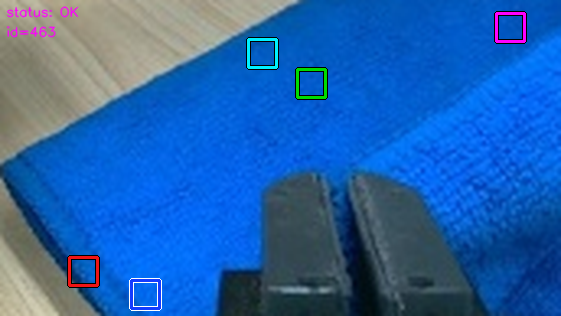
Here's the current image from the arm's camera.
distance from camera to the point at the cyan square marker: 21 centimetres
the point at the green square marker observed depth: 21 centimetres
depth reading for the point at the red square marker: 16 centimetres
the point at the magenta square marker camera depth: 22 centimetres
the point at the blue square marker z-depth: 16 centimetres
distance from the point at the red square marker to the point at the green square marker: 8 centimetres
